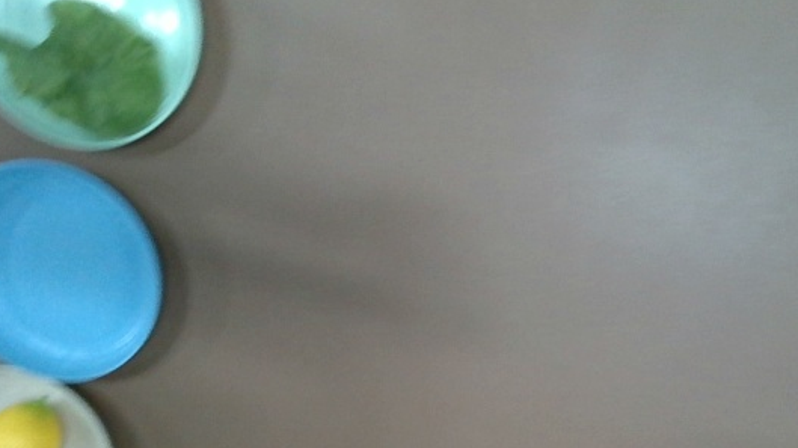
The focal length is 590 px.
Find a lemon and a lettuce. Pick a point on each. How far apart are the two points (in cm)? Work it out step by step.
Lemon: pixel (18, 444), depth ~ 51.9 cm
Lettuce: pixel (86, 65), depth ~ 46.8 cm
Gap across the image ~ 33.3 cm
Depth gap = 51.9 - 46.8 = 5.1 cm
Straight-line distance = sqrt(gap across the image**2 + depth gap**2) = sqrt(33.3**2 + 5.1**2) = 33.7 cm
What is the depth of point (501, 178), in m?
0.50
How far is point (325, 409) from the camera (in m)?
0.55
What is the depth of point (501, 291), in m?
0.53
